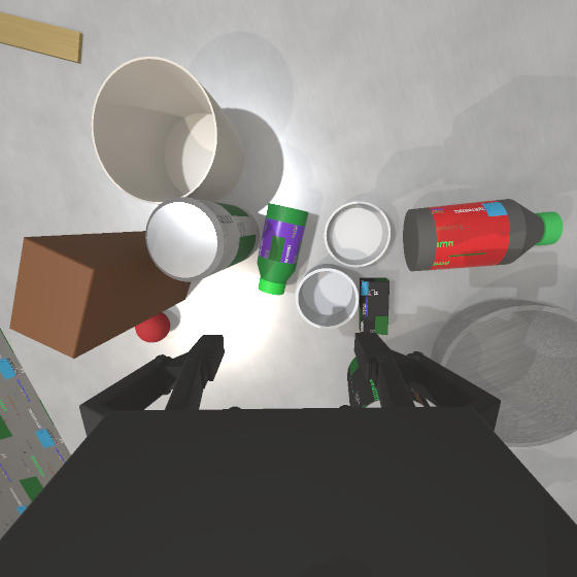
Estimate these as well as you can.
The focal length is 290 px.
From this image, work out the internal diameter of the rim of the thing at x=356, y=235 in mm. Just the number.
63
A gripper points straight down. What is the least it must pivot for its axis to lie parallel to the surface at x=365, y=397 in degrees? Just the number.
0
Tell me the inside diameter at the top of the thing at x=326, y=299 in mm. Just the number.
59
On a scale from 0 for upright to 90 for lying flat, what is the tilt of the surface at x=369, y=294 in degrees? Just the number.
90
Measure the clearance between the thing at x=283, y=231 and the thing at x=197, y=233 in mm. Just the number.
6
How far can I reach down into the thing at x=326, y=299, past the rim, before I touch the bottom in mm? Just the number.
37
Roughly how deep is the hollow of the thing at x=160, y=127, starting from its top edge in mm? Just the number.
94
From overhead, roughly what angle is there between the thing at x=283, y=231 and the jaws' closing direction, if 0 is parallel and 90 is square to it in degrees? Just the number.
77
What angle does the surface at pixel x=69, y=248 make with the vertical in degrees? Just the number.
0
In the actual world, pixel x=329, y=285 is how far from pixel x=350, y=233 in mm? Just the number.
63
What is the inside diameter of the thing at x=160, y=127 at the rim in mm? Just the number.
105
